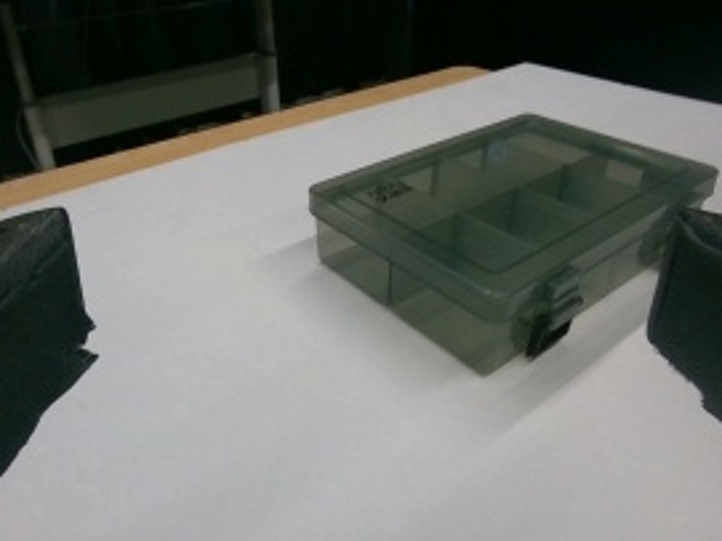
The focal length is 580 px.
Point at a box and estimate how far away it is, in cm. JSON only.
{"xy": [491, 230], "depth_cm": 28.3}
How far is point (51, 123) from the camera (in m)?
1.615
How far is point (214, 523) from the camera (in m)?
0.197
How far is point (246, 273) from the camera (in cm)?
33.5
